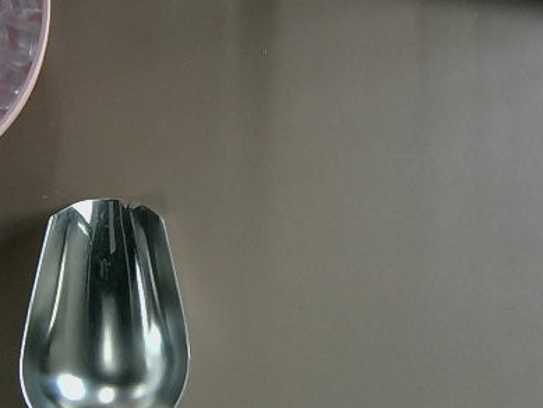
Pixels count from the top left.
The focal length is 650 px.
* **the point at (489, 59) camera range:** 0.460 m
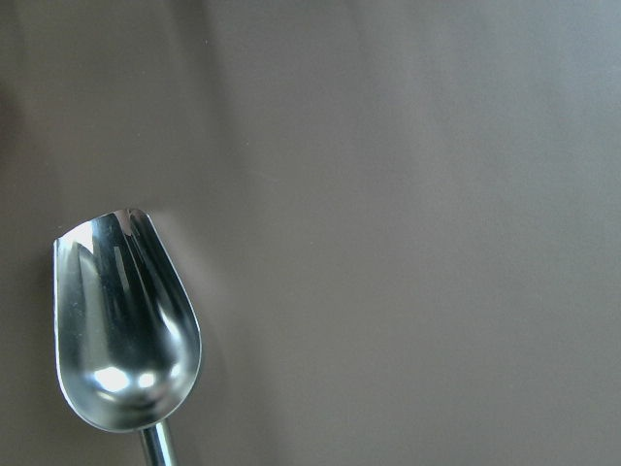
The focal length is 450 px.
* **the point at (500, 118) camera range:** 0.328 m
